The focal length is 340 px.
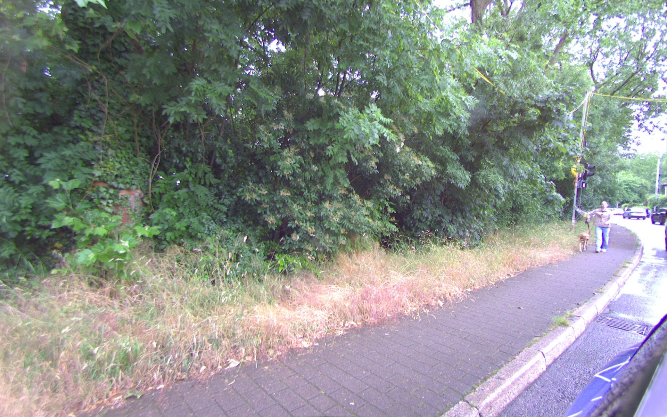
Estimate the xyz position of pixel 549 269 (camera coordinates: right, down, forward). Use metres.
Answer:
(4.66, 1.32, 7.27)

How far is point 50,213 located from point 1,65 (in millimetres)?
1310

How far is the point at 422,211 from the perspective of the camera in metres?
7.70

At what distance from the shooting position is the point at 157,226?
358cm

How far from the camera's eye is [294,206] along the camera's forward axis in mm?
4626

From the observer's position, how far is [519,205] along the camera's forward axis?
1275cm

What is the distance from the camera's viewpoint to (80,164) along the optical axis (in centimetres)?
366

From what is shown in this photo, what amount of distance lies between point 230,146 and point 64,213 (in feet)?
6.08

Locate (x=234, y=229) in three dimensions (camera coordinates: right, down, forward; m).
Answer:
(-1.32, 0.33, 4.80)

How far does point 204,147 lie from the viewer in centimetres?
442

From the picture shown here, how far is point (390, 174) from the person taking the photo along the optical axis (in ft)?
23.2

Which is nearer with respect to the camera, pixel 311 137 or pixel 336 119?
pixel 336 119

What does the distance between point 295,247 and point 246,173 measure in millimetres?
1206

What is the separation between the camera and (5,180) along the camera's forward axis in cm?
333

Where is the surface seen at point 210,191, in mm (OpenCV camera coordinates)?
(-1600, -162, 4651)

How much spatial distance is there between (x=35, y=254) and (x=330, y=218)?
11.2 ft

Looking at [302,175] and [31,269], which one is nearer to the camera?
[31,269]

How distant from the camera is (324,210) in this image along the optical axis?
4.65 meters

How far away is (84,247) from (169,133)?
4.90 feet

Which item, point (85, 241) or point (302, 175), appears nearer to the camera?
point (85, 241)

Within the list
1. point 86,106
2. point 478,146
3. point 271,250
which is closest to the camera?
point 86,106

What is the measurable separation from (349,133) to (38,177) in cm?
319

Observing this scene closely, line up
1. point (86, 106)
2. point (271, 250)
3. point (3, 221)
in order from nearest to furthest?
point (3, 221)
point (86, 106)
point (271, 250)
